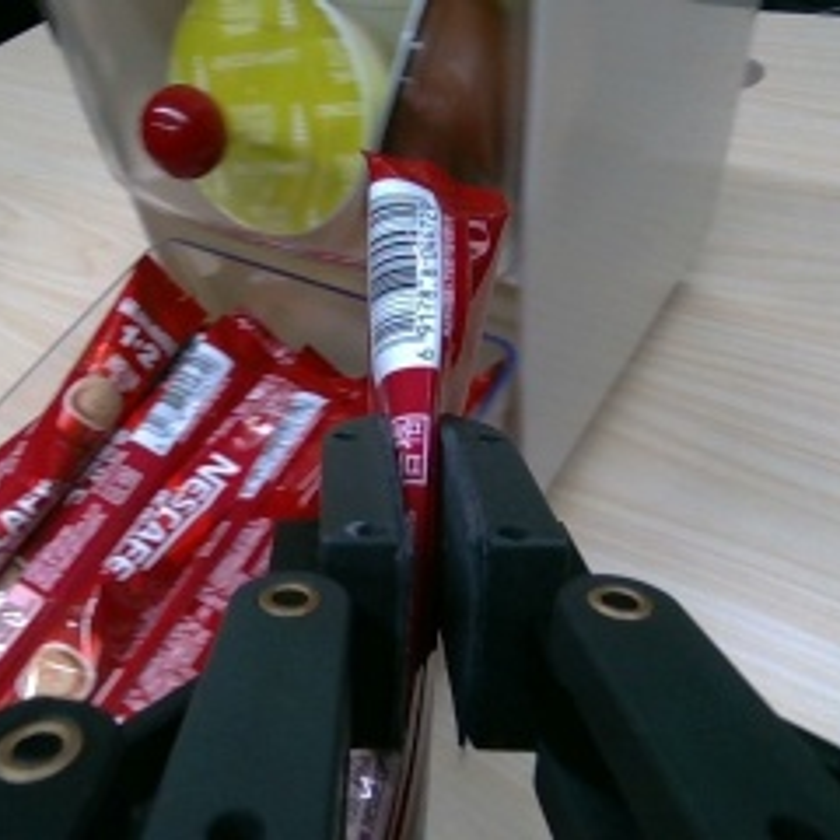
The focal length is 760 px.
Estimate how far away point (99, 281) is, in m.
0.368
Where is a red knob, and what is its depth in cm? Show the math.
Location: (183, 131)
Edge pixels: (183, 85), (183, 176)
Span in the image = 176 - 85 = 91 px
Real span ≈ 1.6 cm
Distance = focal length × real span / span in the image = 760 × 1.6 / 91 = 13.4 cm
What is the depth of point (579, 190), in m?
0.157
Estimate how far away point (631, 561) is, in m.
0.221
